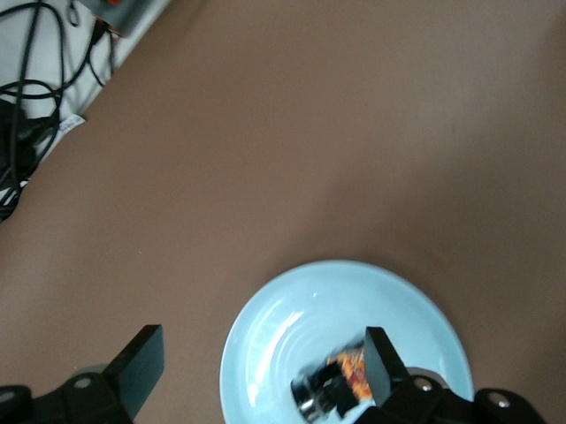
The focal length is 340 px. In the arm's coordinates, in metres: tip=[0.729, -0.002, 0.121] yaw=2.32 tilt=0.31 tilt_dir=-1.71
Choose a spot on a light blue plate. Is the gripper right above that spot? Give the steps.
Light blue plate: pixel (319, 305)
Spot straight below the gripper: (302, 313)
Error right in the picture ≈ 0.014 m
Error up in the picture ≈ 0.006 m
Picture right, in the arm's axes = (cos(yaw), sin(yaw)) = (cos(2.32), sin(2.32)) = (-0.681, 0.732)
Picture up, in the arm's axes = (-sin(yaw), cos(yaw)) = (-0.732, -0.681)
Move = error right * picture right + error up * picture up = 0.014 * (-0.681, 0.732) + 0.006 * (-0.732, -0.681) = (-0.014, 0.006) m
Goal = tip + move = (0.729, -0.002) + (-0.014, 0.006) = (0.715, 0.004) m
Distance to move = sqrt((-0.014)^2 + 0.006^2) = 0.015 m
Lined up (within 0.02 m)? 0.015 < 0.02, so yes
